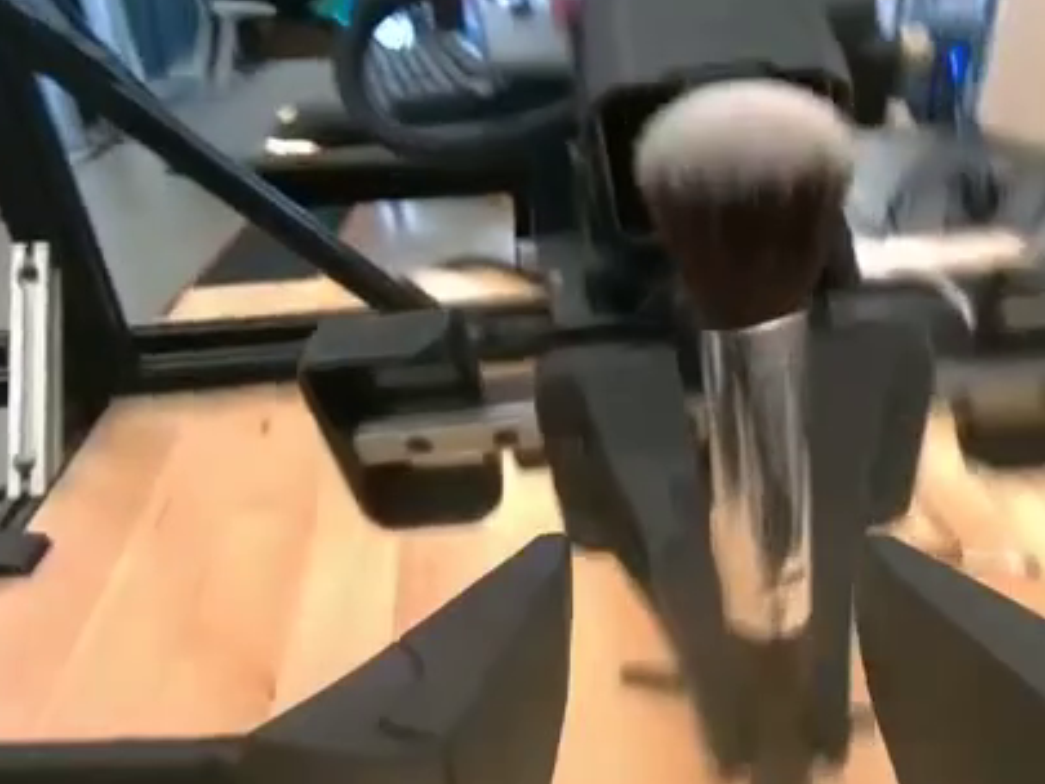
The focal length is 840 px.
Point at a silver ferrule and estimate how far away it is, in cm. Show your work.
Pixel: (754, 359)
Edges: (712, 477), (808, 475)
Span in pixels = √((808 − 712)² + (477 − 475)²) = 96 px
Real span ≈ 1.3 cm
Distance = focal length × real span / span in pixels = 840 × 1.3 / 96 = 11.4 cm
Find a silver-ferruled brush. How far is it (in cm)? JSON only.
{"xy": [746, 148], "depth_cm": 9.2}
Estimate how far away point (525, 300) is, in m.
0.644
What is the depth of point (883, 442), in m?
0.165
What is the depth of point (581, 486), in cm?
17.4
